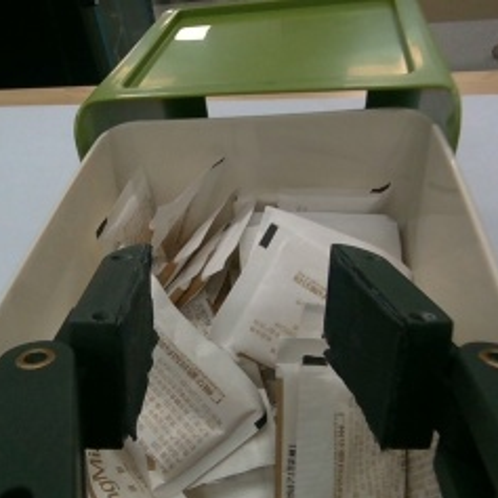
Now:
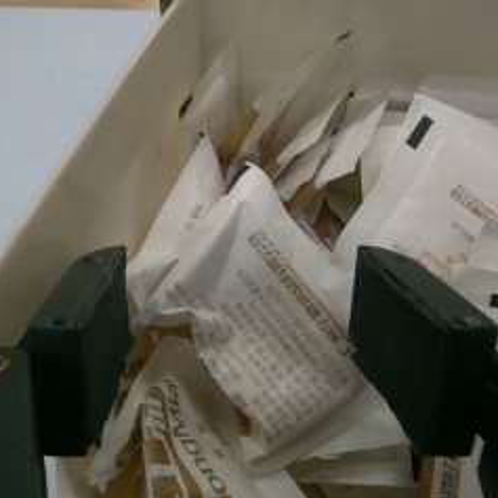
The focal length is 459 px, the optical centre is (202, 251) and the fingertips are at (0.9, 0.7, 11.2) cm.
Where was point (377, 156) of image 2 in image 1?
[246, 252]
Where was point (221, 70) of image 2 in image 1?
[132, 191]
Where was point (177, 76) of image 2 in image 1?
[98, 201]
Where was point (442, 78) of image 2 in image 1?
[290, 190]
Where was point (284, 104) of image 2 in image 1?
[176, 218]
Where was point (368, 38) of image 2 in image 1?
[237, 162]
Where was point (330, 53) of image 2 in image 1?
[209, 177]
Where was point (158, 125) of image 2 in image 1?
[85, 239]
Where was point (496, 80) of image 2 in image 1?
[332, 186]
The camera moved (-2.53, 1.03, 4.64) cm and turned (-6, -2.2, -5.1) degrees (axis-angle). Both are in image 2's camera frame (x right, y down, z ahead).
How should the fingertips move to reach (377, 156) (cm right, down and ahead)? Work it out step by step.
Same point in image 1: (246, 252)
Lens distortion: small
Without the rotation = (246, 252) rotated by (6, 2.2, 5.1) degrees = (266, 208)
Parallax in x = 266 − 377 = -111 px
Pixels from centre = 266 − 202 = 64 px
Depth = (focal length × move right − pixels from centre × move ahead) ÷ parallax = (459 × (-2.53) − 64 × 4.64) ÷ (-111) = (-1161.27 − 296.96) ÷ (-111) = -1458.23 ÷ (-111) = 13.1 cm
Right of the camera = (x − centre x) × depth ÷ focal length = (377 − 202) × 13.1 ÷ 459 = 5.0 cm
Down from the camera = (y − centre y) × depth ÷ focal length = (156 − 251) × 13.1 ÷ 459 = -2.7 cm
Offset = (right, down, depth) − fingertips = (5.0, -2.7, 13.1) − (0.9, 0.7, 11.2) = (4.1, -3.4, 1.9) cm
Between the fingers? no
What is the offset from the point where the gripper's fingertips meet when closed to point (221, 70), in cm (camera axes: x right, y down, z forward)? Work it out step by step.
Same point in image 1: (132, 191)
Lens distortion: small
Without the rotation = (132, 191) rotated by (6, 2.2, 5.1) degrees = (157, 136)
Parallax in y = 136 − 70 = 66 px
Pixels from centre = 136 − 251 = -115 px
Depth = (focal length × move down − pixels from centre × move ahead) ÷ parallax = (459 × 1.03 − (-115) × 4.64) ÷ 66 = (472.77 − (-533.6)) ÷ 66 = 1006.37 ÷ 66 = 15.2 cm
Right of the camera = (x − centre x) × depth ÷ focal length = (221 − 202) × 15.2 ÷ 459 = 0.6 cm
Down from the camera = (y − centre y) × depth ÷ focal length = (70 − 251) × 15.2 ÷ 459 = -6.0 cm
Offset = (right, down, depth) − fingertips = (0.6, -6.0, 15.2) − (0.9, 0.7, 11.2) = (-0.3, -6.7, 4.0) cm
Between the fingers? no
